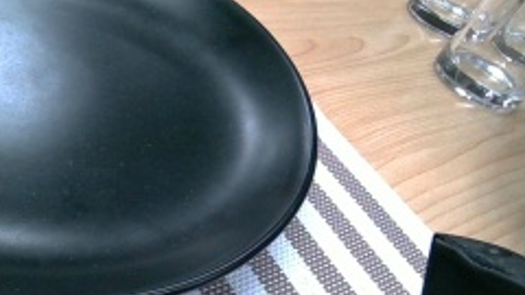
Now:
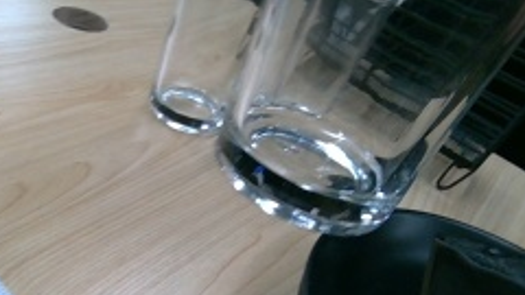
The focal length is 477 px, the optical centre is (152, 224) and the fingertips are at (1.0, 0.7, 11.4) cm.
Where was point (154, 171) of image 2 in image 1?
[416, 58]
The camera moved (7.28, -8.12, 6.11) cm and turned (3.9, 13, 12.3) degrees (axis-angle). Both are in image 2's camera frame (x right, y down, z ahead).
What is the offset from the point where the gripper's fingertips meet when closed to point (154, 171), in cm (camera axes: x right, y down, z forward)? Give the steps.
Same point in image 1: (416, 58)
Lens distortion: small
Without the rotation = (416, 58) rotated by (-3.9, -13, -12.3) degrees = (252, 70)
Parallax in y = 70 - 171 = -101 px
Pixels from centre = 70 - 224 = -154 px
Depth = (focal length · move down - pixels from centre · move ahead) / parallax = (477 · (-8.12) - (-154) · 6.11) / (-101) = (-3873.24 - (-940.94)) / (-101) = -2932.3 / (-101) = 29.0 cm
Right of the camera = (x - centre x) · depth / focal length = (154 - 152) · 29.0 / 477 = 0.1 cm
Down from the camera = (y - centre y) · depth / focal length = (171 - 224) · 29.0 / 477 = -3.2 cm
Offset = (right, down, depth) - fingertips = (0.1, -3.2, 29.0) - (1.0, 0.7, 11.4) = (-0.9, -3.9, 17.6) cm
Would the fingertips close on that exact spot? no
